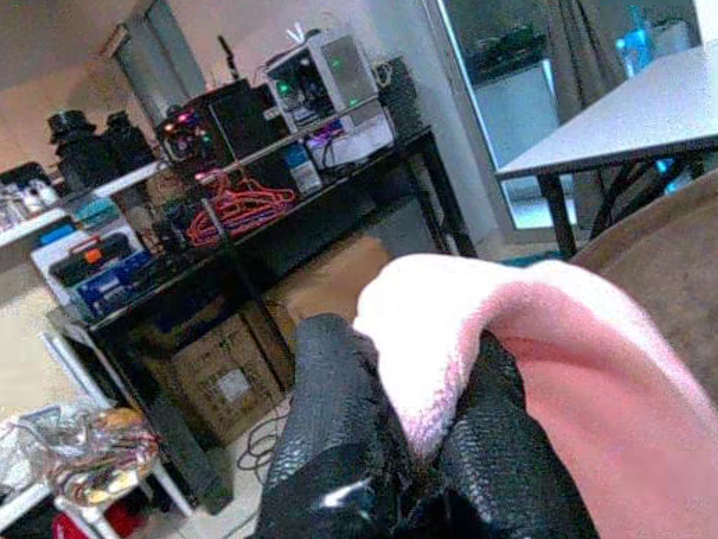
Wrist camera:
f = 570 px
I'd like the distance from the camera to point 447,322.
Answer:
Point 447,322 sits about 7.5 cm away.
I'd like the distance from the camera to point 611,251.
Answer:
Point 611,251 sits about 66.1 cm away.
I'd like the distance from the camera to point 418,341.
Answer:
Point 418,341 sits about 7.3 cm away.
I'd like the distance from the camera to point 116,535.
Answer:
Point 116,535 sits about 146.7 cm away.
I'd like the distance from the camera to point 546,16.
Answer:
Point 546,16 sits about 166.9 cm away.
